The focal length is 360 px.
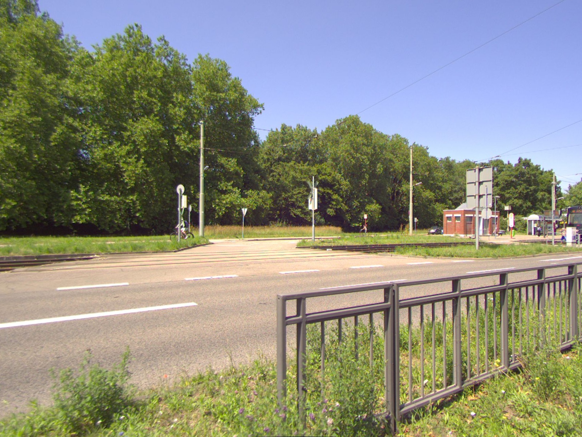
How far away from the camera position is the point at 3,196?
32817 mm

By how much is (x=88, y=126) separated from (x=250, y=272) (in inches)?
1241

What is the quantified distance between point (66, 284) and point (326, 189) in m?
57.1

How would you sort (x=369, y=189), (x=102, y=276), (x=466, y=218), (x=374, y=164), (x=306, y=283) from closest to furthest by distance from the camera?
(x=306, y=283)
(x=102, y=276)
(x=466, y=218)
(x=374, y=164)
(x=369, y=189)

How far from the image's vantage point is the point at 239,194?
47136 mm

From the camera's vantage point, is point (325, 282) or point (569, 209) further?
point (569, 209)

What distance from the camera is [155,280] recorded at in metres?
9.23

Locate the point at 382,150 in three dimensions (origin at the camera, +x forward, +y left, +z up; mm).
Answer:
(79392, -20386, 14567)

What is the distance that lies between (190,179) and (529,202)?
235 ft

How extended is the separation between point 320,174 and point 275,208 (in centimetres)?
969

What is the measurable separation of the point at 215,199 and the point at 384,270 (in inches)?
1238

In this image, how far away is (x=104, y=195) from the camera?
3344 cm

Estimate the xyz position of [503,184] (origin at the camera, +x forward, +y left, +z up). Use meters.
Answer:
(74.22, -44.94, 6.96)

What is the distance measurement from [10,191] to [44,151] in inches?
374

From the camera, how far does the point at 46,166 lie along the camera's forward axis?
110 ft

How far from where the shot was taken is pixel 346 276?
9954 mm

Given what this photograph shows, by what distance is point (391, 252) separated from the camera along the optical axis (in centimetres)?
1737

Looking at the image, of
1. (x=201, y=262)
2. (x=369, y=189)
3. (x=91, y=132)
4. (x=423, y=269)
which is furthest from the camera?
(x=369, y=189)

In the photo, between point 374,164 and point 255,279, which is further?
point 374,164

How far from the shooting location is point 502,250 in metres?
18.7

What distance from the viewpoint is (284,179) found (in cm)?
5997

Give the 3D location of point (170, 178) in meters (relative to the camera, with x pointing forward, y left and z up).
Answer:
(38.15, 12.68, 4.06)

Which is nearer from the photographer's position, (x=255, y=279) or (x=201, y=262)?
(x=255, y=279)
